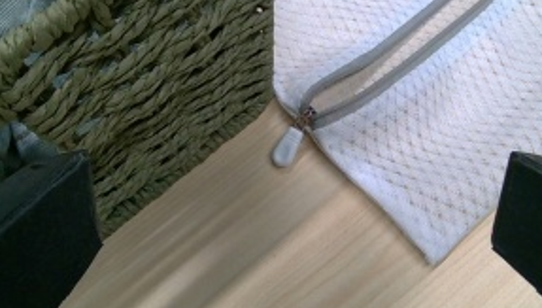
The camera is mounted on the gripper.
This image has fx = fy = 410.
> is point (x=337, y=110) further away than 10 centimeters from cam
Yes or no?
yes
> Point (x=16, y=240) closer than point (x=263, y=288)? Yes or no?
yes
> I need to know: is point (x=193, y=116) nearer the camera than point (x=46, y=84) is? Yes or no?
no
> Estimate depth: point (x=369, y=290). Roughly is fine. Reply in plain English.
Its depth is about 18 centimeters.
> What's the z-distance of point (x=59, y=84) from the camera? Roughly is fine. Reply in plain English.
Point (x=59, y=84) sits about 11 centimeters away.
> Estimate the real-world distance between point (x=46, y=84) and point (x=337, y=110). Roughly is fine. Reply in plain English.
Somewhere around 13 centimeters.
> Between point (x=193, y=116) and point (x=59, y=84), how far is it? Roughly is fine. Reply in plain English.
Estimated: 7 centimeters.
